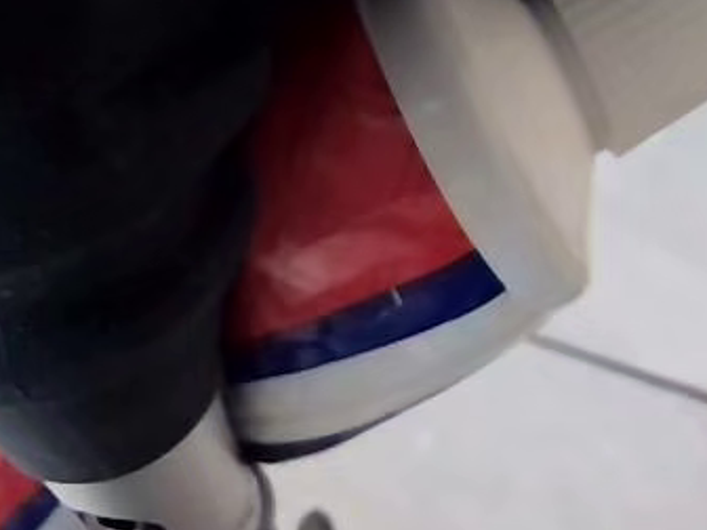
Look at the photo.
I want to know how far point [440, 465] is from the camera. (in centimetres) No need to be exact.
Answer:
74 centimetres
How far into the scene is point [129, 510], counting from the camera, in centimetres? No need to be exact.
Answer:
8 centimetres
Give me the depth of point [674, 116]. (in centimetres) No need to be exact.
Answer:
8 centimetres
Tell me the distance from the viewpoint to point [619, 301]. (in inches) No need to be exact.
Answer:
20 inches
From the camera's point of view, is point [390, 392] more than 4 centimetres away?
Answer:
yes
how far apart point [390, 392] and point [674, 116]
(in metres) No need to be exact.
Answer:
0.05 metres
